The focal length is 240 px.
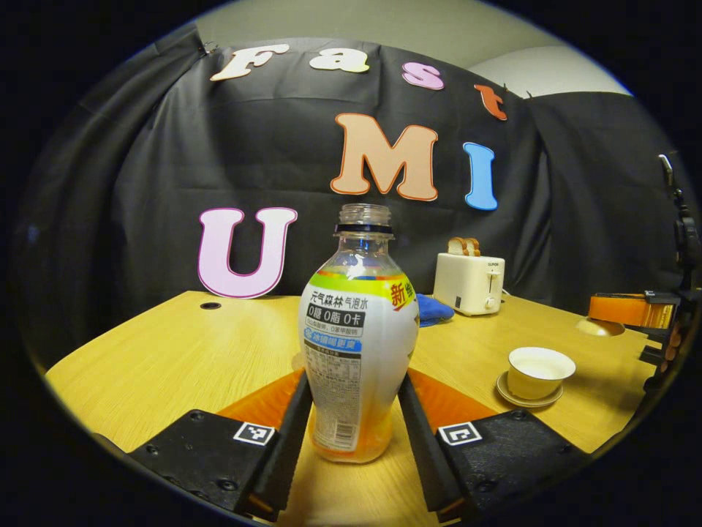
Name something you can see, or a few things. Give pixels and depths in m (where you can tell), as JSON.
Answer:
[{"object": "open teacup", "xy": [538, 369]}, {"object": "cloth", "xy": [433, 309], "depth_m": 0.453}, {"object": "wooden table", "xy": [181, 351], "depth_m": 0.256}, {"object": "pale lid", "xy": [595, 326]}, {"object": "capless water bottle", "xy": [357, 329]}]

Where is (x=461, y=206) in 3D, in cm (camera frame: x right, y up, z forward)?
(37.3, 22.2, 70.4)

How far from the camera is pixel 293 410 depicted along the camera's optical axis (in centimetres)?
8.9

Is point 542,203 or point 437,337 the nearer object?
point 437,337

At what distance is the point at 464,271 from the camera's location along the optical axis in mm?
512

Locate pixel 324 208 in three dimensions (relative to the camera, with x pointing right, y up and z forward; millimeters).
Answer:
(-74, 172, 631)

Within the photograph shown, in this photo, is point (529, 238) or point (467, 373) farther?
point (529, 238)

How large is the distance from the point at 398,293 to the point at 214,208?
0.660 m

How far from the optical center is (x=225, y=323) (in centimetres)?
39.9

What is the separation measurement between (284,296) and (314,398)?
0.563 m

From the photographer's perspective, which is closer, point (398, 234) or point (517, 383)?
point (517, 383)

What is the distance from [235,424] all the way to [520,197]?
1.108 meters

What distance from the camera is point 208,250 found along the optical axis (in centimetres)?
58.1

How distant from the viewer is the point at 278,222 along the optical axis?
61.0 cm

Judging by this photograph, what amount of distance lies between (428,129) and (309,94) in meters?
0.410

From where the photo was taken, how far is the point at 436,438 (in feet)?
0.197

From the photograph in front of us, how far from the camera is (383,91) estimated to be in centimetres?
59.1

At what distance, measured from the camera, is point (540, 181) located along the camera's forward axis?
766 millimetres
